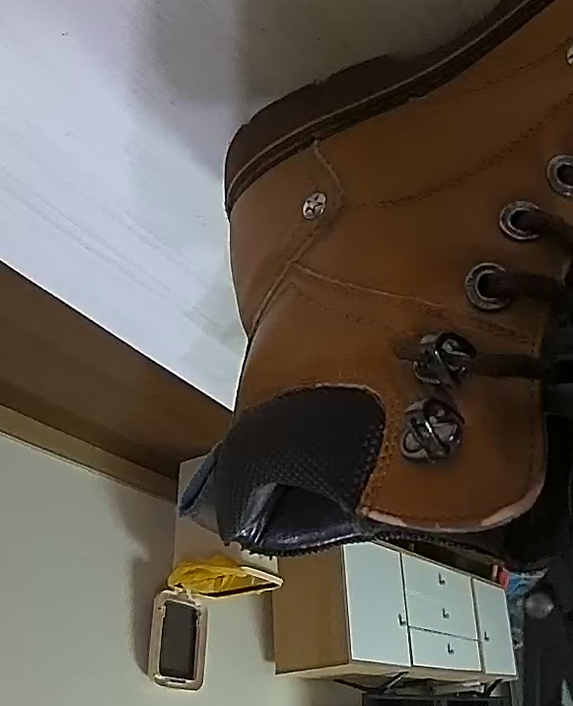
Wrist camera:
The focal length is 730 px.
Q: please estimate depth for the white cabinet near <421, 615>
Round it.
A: approx. 2.5 m
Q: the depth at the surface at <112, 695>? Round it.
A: approx. 1.8 m
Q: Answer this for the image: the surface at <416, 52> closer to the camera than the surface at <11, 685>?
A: yes
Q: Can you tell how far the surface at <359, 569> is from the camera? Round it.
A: approx. 2.3 m
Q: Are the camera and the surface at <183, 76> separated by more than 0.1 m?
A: yes
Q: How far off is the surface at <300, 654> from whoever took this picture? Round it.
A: approx. 2.2 m
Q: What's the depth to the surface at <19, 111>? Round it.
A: approx. 0.3 m
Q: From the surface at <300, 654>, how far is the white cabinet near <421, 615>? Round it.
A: approx. 0.5 m
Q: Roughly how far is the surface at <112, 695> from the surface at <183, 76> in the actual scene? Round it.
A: approx. 1.9 m
